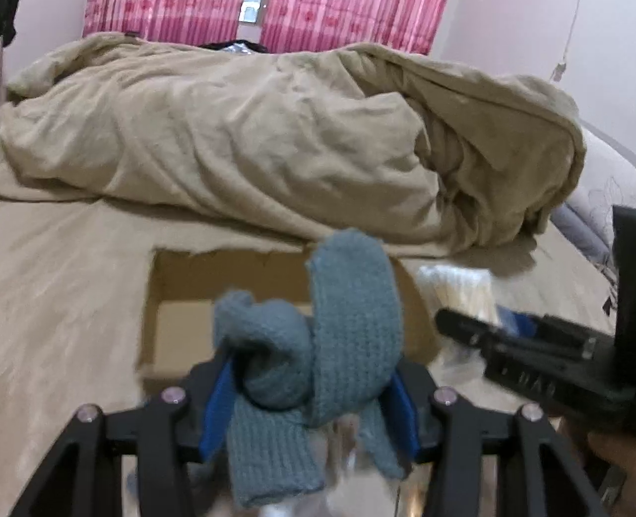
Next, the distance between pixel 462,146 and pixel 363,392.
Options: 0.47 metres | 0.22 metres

0.47 metres

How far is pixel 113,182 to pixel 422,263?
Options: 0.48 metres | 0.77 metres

0.48 metres

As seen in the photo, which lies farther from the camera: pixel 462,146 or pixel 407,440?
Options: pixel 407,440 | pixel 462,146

pixel 462,146

